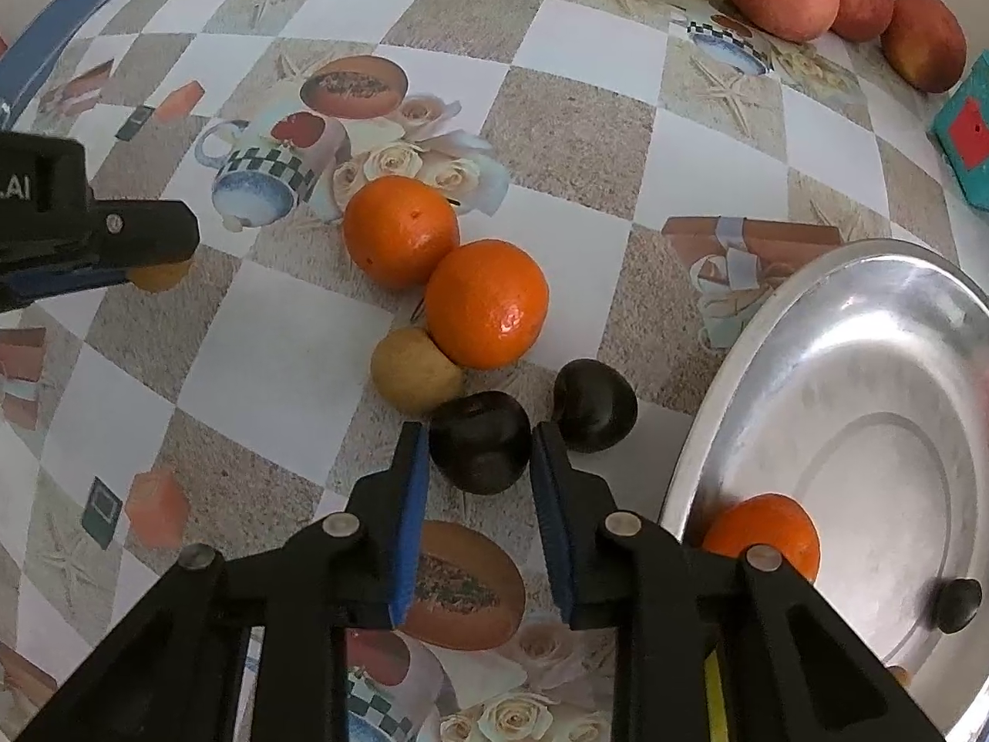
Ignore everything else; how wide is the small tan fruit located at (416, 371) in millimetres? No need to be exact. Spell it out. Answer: twenty-five millimetres
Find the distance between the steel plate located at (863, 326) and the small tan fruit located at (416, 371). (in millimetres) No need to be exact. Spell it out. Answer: one hundred sixty-six millimetres
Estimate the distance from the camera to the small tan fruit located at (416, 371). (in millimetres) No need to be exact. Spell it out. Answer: one hundred twenty-seven millimetres
